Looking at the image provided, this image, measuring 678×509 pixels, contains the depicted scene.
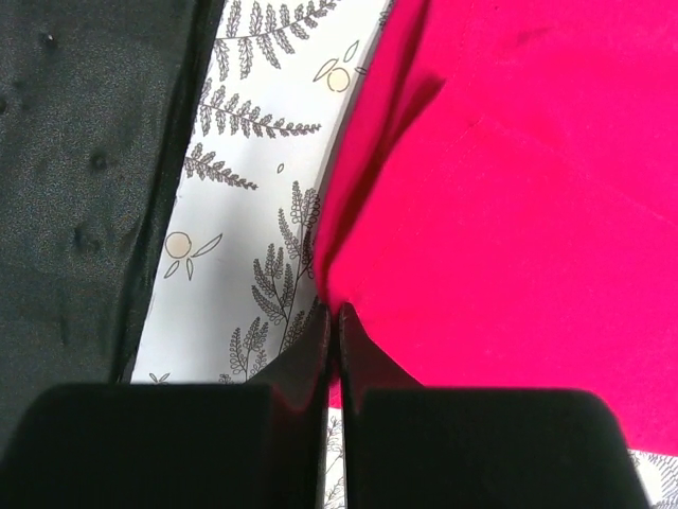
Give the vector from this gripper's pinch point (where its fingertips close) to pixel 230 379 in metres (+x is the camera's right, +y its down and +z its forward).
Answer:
(-0.038, 0.024, 0.001)

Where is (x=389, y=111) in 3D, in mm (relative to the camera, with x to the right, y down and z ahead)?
(16, -49, 137)

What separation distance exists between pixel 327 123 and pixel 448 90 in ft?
0.138

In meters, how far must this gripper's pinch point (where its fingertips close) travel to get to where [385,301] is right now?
0.020

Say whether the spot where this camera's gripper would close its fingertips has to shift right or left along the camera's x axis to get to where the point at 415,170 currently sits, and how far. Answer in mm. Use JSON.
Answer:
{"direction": "right", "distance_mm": 28}

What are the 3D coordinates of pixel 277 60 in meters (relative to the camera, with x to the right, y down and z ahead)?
(-0.019, -0.060, 0.126)

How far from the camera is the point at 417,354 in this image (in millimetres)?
166

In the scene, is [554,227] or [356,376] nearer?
[356,376]

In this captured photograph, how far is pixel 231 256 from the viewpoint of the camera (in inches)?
5.43

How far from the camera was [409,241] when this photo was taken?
15.2cm

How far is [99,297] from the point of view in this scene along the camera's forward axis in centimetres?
12.9

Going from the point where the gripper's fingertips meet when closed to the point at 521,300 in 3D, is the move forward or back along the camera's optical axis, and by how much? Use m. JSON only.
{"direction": "forward", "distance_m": 0.023}

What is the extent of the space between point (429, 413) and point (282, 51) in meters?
0.122

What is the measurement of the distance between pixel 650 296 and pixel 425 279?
118mm

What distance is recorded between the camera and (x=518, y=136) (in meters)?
0.149

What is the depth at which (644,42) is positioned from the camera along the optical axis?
0.507ft

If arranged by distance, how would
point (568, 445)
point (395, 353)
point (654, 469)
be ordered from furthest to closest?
point (654, 469), point (395, 353), point (568, 445)

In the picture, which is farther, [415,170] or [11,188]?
[415,170]

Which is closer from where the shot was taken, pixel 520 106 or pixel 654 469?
pixel 520 106

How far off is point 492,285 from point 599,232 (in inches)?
2.07

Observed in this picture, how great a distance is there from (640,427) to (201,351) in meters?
0.227

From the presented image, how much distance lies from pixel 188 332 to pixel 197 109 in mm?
72

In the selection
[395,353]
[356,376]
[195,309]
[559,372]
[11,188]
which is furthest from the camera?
[559,372]

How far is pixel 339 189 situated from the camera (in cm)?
13.9

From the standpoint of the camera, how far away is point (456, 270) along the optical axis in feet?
0.526

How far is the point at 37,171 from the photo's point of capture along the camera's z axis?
4.54 inches

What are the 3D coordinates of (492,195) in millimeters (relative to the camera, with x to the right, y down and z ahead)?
(57, -24, 156)
